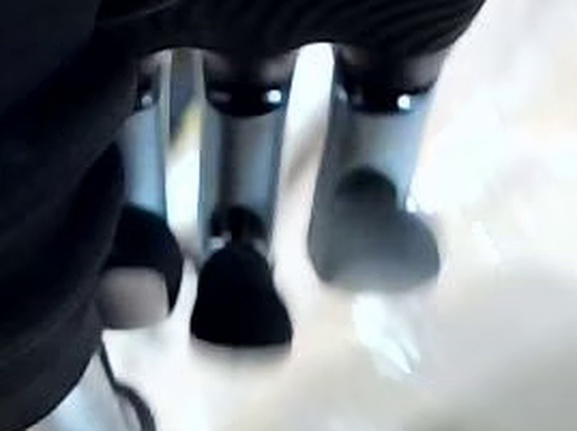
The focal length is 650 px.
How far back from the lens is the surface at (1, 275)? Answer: About 57 mm from the camera.
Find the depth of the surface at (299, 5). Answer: Around 79 mm.
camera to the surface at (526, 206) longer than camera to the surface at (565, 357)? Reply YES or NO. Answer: YES.
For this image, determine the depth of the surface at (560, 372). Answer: Looks like 125 mm.
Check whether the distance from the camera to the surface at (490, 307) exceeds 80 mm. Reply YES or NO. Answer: YES.
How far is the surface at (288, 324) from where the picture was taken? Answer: That's 117 mm.
